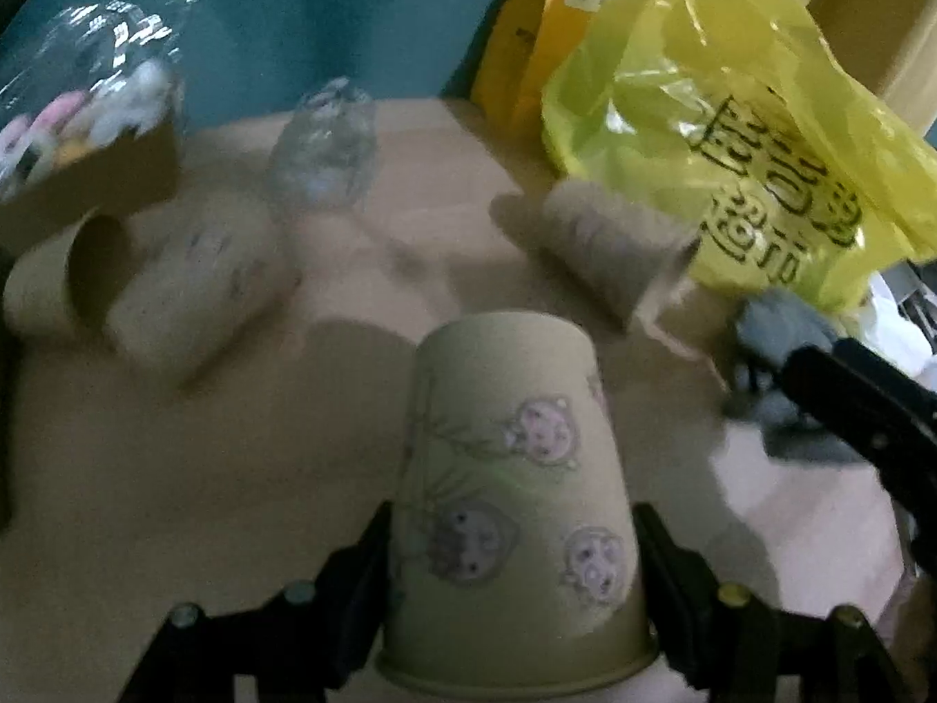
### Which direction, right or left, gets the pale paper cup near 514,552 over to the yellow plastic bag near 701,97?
right

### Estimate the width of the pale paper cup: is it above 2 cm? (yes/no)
yes

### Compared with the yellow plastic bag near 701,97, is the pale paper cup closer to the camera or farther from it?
closer

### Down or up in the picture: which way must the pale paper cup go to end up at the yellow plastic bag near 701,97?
up

